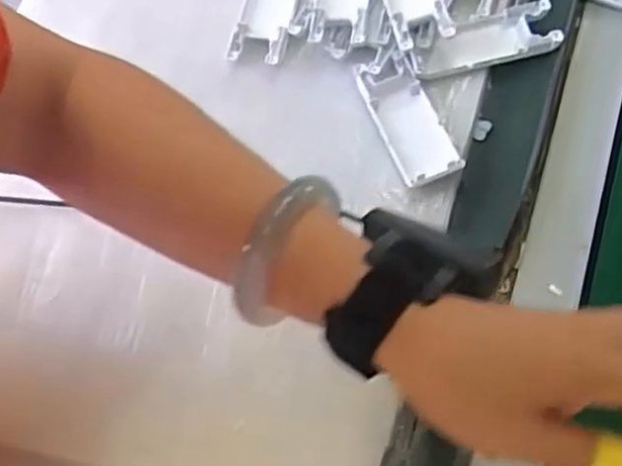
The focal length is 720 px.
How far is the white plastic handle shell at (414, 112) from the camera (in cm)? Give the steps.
Opposite edges: (375, 55), (442, 179)
Real span ≈ 9.5 cm
Span in the image = √((442 - 375)² + (179 - 55)²) = 141 px
Distance = focal length × real span / span in the image = 720 × 9.5 / 141 = 48.5 cm
